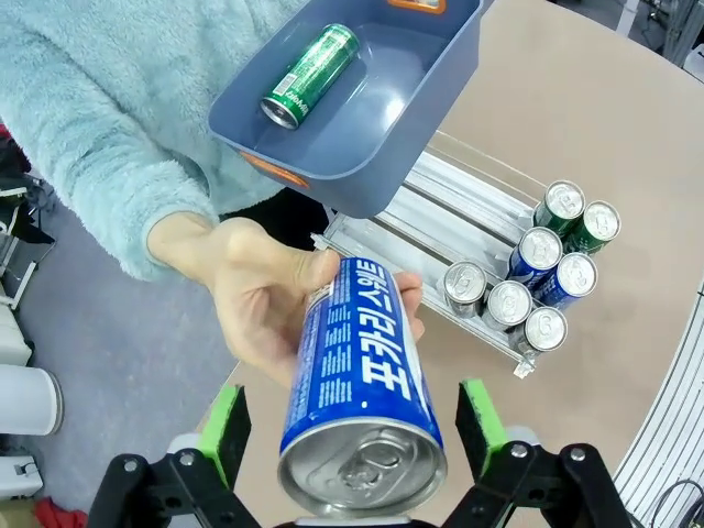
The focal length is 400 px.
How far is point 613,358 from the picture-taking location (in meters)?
0.50

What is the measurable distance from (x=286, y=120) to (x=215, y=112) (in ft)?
0.26

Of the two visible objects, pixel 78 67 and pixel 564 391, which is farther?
pixel 564 391

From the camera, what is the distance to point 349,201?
350 mm

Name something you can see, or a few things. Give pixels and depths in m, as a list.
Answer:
- blue Pocari beverage can (363, 374): 0.118 m

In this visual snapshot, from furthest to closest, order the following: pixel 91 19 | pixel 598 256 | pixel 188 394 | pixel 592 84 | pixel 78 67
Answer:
pixel 188 394 → pixel 592 84 → pixel 598 256 → pixel 78 67 → pixel 91 19

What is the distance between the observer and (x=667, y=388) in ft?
1.85

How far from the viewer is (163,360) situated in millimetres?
1612

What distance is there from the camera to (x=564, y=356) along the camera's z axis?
51.4 cm

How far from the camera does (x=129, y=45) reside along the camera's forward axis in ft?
1.14

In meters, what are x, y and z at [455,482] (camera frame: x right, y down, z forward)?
(0.147, 0.311, 0.502)

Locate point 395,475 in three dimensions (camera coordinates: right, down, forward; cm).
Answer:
(1.2, 6.3, 10.7)

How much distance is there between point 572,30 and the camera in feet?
2.14

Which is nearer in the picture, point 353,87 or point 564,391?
point 353,87

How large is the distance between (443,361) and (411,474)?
0.47 metres

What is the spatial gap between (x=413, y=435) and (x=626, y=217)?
0.63 metres

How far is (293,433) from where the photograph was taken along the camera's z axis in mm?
104

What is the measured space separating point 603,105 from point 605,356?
45.8 centimetres
